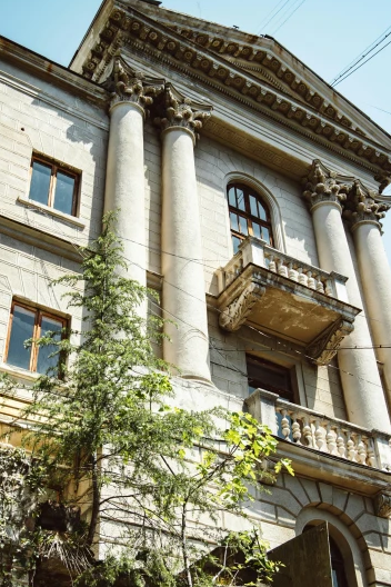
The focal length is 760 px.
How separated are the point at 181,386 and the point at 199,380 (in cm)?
62

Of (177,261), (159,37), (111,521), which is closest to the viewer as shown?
(111,521)

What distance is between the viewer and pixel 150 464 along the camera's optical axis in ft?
33.5

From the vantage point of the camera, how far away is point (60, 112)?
18945 mm

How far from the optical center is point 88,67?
72.3 feet

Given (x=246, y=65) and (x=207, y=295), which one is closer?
(x=207, y=295)

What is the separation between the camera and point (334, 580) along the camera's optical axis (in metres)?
14.2

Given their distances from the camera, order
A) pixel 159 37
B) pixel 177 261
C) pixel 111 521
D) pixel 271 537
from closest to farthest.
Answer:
pixel 111 521 < pixel 271 537 < pixel 177 261 < pixel 159 37

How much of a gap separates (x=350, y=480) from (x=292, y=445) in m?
1.58

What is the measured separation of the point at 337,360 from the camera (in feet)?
63.3

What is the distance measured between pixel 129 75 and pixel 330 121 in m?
6.85

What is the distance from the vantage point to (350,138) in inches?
943

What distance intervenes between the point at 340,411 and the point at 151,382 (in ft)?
28.2

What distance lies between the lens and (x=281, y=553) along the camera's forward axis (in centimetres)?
1090

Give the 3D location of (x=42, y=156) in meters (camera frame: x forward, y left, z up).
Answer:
(17.77, 3.55, 3.17)

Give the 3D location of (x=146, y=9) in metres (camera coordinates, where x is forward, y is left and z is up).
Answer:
(21.41, 1.36, 7.79)

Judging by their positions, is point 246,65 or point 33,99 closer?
point 33,99

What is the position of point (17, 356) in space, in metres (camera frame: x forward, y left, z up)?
(14.03, 3.33, -1.17)

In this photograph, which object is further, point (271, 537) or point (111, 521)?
point (271, 537)

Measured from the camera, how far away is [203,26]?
22.6 meters

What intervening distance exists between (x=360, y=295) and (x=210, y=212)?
16.0 feet

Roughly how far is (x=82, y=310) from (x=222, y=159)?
26.3ft

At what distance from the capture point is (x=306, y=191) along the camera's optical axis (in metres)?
22.5
